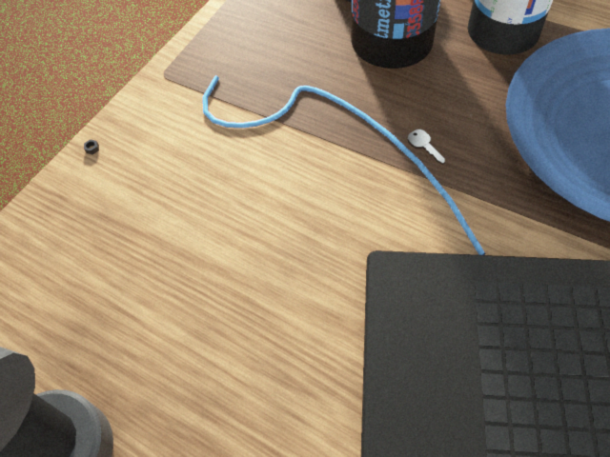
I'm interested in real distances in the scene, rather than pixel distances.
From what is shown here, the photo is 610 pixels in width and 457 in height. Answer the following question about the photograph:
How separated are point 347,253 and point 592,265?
199mm

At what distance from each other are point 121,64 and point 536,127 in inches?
62.57

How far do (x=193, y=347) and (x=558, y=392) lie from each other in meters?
0.278

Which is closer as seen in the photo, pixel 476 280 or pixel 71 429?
pixel 71 429

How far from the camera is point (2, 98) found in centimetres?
184.3

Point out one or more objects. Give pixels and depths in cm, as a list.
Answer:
- key (424, 144): 58.0 cm

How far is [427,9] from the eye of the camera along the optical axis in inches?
22.99

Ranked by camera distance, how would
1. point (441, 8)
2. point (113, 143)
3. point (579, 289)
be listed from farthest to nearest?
point (441, 8)
point (113, 143)
point (579, 289)

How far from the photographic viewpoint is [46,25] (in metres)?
2.006

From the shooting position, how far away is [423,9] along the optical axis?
1.908ft

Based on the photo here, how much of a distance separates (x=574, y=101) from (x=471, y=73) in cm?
10.3

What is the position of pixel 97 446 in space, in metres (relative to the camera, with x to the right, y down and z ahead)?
(-0.143, 0.150, 0.423)

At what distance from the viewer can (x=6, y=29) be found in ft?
6.575

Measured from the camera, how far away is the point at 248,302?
509 mm

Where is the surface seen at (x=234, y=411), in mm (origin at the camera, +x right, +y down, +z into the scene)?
(-53, 138, 462)

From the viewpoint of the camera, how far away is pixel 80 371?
0.485 metres

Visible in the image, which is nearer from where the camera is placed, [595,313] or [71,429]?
[71,429]

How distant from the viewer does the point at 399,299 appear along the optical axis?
1.609ft
